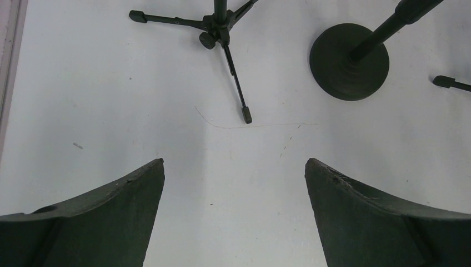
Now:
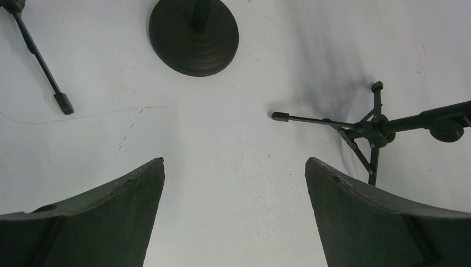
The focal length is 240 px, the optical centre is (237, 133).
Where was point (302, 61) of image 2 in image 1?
[449, 91]
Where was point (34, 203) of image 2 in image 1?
[219, 188]
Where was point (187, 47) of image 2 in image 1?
[343, 74]
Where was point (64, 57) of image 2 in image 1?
[246, 78]
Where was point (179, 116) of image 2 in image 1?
[329, 134]
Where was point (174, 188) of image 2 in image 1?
hidden
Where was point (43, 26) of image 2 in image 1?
[234, 54]
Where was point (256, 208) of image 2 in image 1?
hidden
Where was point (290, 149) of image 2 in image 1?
[429, 178]
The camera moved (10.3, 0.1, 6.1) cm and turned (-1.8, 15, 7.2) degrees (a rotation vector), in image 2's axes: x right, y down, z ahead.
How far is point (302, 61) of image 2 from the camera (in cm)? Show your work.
In image 1: (449, 91)
Lens distortion: small
Without the rotation = (449, 91) rotated by (1.8, -15, -7.2) degrees = (352, 72)
Parallax in x = 352 - 302 = 50 px
Pixels from centre = 352 - 237 = 115 px
Depth = (focal length · move right - pixels from centre · move ahead) / parallax = (240 · 10.3 - 115 · 6.1) / 50 = (2472 - 701.5) / 50 = 1770.5 / 50 = 35.4 cm
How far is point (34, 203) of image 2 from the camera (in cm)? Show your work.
In image 1: (219, 188)
Lens distortion: small
Without the rotation = (219, 188) rotated by (1.8, -15, -7.2) degrees = (161, 189)
Parallax in x = 161 - 34 = 127 px
Pixels from centre = 161 - 237 = -76 px
Depth = (focal length · move right - pixels from centre · move ahead) / parallax = (240 · 10.3 - (-76) · 6.1) / 127 = (2472 - (-463.6)) / 127 = 2935.6 / 127 = 23.1 cm
